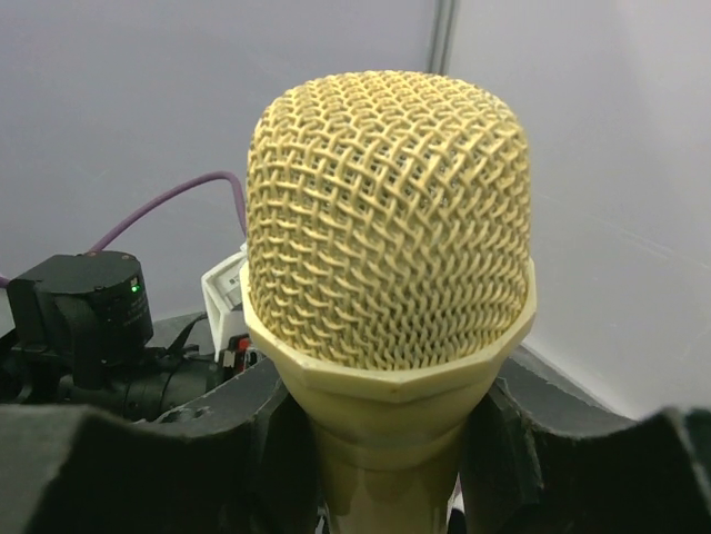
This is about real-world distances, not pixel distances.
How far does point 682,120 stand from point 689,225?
12.7 cm

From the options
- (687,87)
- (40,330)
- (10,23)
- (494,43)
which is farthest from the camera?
(494,43)

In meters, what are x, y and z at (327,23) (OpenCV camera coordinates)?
(-0.042, -0.376, 0.748)

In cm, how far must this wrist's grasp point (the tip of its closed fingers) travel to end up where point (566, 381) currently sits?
65.4

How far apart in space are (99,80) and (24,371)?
1.503 feet

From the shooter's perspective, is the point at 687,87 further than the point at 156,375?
Yes

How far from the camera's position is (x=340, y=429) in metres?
0.082

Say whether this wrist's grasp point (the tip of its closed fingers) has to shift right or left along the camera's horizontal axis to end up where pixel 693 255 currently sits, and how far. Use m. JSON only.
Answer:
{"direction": "right", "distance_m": 0.407}

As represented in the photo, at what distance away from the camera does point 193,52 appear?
675mm

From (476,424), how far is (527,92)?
0.744 m

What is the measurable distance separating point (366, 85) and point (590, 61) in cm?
68.9

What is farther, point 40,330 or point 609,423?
point 40,330

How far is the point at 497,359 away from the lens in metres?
0.074

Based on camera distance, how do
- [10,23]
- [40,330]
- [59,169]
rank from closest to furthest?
[40,330]
[10,23]
[59,169]

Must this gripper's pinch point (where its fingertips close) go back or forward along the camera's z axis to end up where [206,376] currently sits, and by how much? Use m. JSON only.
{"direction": "forward", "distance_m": 0.158}

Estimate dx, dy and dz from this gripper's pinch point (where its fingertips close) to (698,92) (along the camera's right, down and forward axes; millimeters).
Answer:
(390, -221, 377)

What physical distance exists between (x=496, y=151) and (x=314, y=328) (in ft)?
0.117

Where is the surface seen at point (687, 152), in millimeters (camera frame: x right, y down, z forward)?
(402, -138, 546)

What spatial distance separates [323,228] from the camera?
0.066 meters

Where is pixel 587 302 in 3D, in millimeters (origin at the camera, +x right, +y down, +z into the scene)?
(348, 53, 692)

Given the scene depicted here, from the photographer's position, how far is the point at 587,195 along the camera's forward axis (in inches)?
26.15

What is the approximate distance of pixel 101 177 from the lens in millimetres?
688

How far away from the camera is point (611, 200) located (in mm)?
636

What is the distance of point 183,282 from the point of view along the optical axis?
0.817 m

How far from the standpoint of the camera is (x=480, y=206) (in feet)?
0.212

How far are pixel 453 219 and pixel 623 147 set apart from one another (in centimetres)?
66.5
